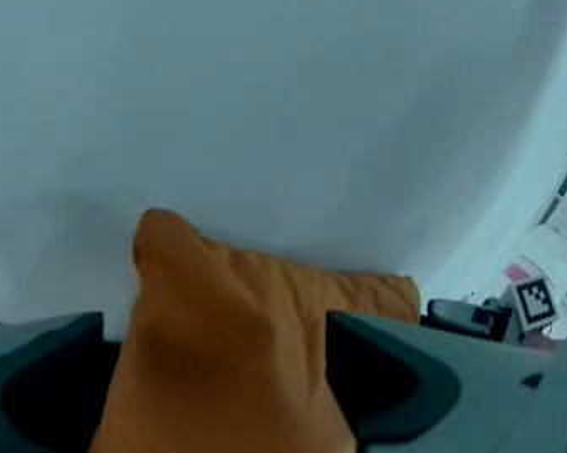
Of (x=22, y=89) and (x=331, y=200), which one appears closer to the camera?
(x=22, y=89)

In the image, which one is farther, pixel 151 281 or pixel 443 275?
pixel 443 275

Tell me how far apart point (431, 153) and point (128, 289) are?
25.6 centimetres

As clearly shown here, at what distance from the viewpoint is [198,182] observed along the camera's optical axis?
115mm

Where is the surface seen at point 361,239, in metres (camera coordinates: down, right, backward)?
(0.012, 0.072, -0.238)

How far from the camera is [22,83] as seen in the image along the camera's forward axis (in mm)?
48

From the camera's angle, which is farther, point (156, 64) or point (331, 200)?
point (331, 200)

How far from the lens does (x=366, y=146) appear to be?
0.521ft

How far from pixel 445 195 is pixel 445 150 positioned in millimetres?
84

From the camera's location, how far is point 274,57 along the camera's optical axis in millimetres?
93

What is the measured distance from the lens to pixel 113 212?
102mm

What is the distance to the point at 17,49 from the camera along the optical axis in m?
0.041

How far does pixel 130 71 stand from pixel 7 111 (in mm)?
50

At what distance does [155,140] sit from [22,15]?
6.8cm

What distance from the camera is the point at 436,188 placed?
258mm

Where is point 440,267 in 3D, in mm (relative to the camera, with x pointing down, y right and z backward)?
(91, 336, -532)

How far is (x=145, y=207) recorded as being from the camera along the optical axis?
0.108 metres

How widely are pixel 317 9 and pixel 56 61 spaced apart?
0.106 meters

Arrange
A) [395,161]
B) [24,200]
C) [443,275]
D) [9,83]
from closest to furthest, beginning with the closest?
[9,83]
[24,200]
[395,161]
[443,275]

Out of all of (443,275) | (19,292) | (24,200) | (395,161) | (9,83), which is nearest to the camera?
(9,83)

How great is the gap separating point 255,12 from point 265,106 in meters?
0.040

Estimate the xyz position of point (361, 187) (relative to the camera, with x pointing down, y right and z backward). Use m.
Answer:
(-0.027, 0.057, -0.184)

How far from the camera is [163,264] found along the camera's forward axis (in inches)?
4.15
